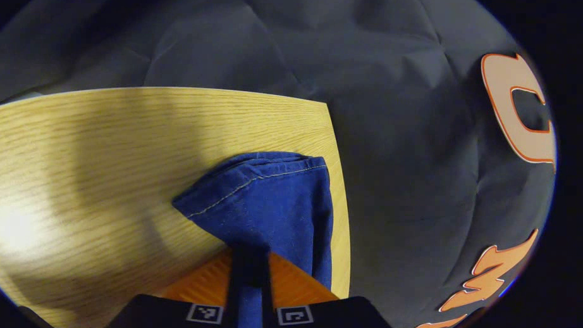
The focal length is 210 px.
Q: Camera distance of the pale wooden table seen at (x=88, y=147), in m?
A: 0.057 metres
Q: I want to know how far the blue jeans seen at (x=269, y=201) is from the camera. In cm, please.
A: 16.1 centimetres
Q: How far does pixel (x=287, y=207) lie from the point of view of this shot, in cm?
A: 18.4 centimetres
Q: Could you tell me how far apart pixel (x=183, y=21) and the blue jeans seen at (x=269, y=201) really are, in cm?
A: 48.4 centimetres
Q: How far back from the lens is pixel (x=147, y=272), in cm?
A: 7.2 centimetres
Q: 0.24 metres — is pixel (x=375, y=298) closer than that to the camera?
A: no
